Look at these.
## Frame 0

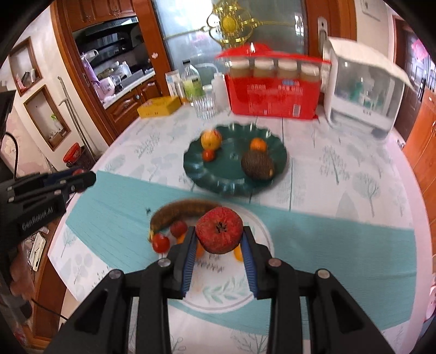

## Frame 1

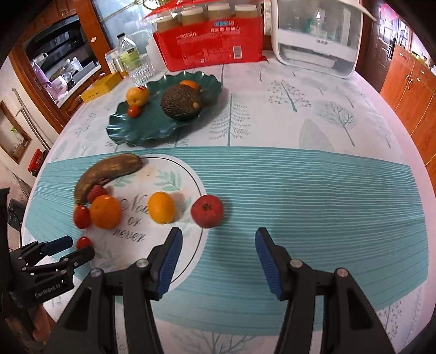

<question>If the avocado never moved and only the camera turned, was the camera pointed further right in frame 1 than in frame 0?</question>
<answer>yes</answer>
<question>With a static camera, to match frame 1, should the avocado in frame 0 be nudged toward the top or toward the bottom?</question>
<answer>toward the top</answer>
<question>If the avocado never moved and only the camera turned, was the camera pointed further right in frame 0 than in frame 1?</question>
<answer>no</answer>
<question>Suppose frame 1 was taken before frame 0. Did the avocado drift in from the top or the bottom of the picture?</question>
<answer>the top</answer>
